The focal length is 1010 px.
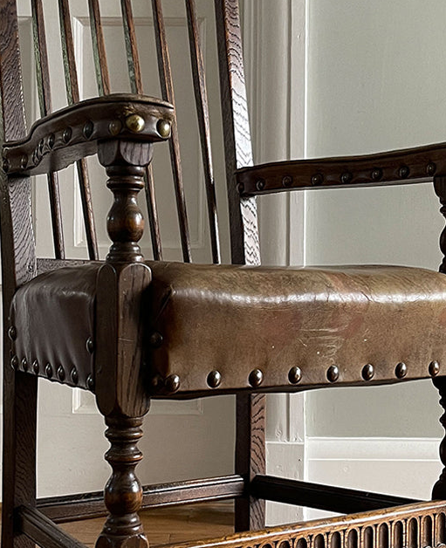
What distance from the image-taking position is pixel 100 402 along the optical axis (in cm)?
106

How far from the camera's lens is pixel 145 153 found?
41.0 inches

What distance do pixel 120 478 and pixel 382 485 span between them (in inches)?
41.8

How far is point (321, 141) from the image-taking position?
2076mm

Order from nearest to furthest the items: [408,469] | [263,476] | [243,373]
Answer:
[243,373] < [263,476] < [408,469]

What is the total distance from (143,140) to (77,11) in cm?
124

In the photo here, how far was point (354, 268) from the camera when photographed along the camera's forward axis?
1311 millimetres

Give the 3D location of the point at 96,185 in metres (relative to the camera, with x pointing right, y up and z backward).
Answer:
(-0.28, 0.19, -2.21)

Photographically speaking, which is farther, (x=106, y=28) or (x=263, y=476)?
(x=106, y=28)

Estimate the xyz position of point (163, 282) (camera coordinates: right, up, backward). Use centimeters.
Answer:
(-6, -1, -104)

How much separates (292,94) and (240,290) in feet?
3.40

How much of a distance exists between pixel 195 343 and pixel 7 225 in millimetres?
448

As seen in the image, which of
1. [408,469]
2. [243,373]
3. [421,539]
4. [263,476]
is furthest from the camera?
[408,469]

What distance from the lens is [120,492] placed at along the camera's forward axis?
1074 millimetres

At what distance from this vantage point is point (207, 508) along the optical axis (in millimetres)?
2188

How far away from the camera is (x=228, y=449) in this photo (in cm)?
220

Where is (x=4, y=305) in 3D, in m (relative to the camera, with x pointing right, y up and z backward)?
(-0.30, -0.04, -1.38)

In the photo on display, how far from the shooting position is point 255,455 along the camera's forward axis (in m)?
1.62

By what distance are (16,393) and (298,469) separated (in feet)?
2.61

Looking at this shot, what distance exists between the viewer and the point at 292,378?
1.14 metres

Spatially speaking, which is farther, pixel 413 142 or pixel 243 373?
pixel 413 142

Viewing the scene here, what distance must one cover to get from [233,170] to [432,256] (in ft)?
1.98

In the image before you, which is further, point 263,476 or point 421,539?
point 263,476
